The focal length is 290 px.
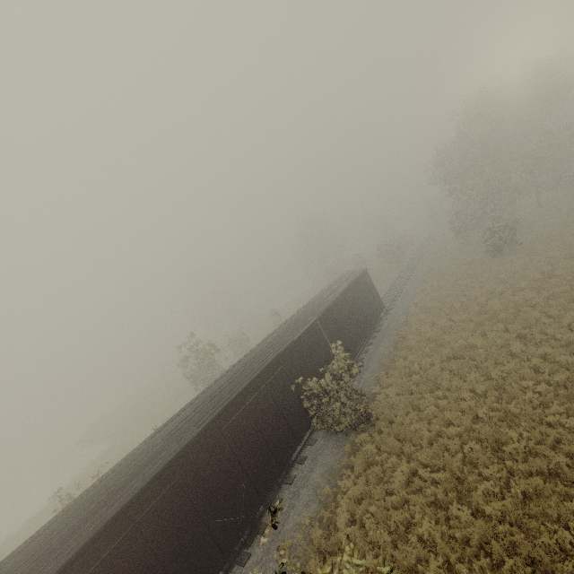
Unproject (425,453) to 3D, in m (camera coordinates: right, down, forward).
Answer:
(5.07, 6.08, 10.49)

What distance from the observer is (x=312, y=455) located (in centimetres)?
1313

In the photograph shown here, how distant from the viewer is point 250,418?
1105 cm

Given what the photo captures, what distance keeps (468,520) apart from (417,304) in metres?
17.9

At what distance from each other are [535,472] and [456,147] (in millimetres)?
32498

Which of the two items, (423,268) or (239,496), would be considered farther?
(423,268)

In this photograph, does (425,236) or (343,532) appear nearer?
(343,532)

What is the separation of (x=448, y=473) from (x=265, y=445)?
20.9 feet

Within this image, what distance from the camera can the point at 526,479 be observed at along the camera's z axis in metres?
8.55

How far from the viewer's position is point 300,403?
521 inches

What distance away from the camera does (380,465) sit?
11453mm

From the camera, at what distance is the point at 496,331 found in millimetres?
16156

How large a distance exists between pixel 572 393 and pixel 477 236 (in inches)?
1245

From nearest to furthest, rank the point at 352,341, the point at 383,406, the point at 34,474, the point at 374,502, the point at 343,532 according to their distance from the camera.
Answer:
the point at 343,532 < the point at 374,502 < the point at 383,406 < the point at 352,341 < the point at 34,474

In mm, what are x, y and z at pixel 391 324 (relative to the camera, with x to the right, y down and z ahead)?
(8436, 3005, 23172)

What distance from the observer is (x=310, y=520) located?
1034 cm

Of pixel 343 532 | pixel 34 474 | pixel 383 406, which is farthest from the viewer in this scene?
pixel 34 474

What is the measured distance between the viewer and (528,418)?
10.0 metres

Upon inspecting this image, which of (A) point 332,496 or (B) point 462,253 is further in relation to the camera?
(B) point 462,253

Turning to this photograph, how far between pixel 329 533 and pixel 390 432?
184 inches
